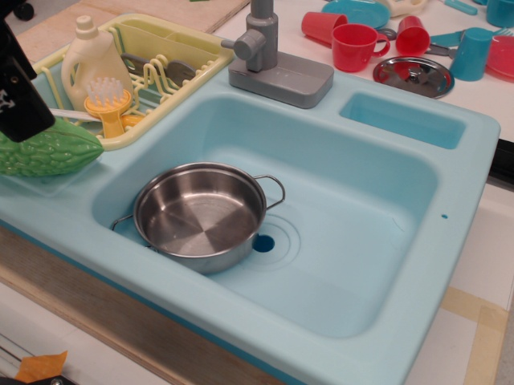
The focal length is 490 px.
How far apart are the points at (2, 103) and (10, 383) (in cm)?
14.8
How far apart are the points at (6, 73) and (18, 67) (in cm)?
0.7
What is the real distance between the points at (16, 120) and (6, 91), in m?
0.035
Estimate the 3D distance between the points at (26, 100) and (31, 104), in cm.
0.4
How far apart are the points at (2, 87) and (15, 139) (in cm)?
4.4
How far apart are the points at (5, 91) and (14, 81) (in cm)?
1.1
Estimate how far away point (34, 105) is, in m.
0.263
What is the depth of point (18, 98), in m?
0.254
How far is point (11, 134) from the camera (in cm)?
26.9
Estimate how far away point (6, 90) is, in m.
0.239
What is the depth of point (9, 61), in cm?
24.2
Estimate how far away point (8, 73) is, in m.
0.243
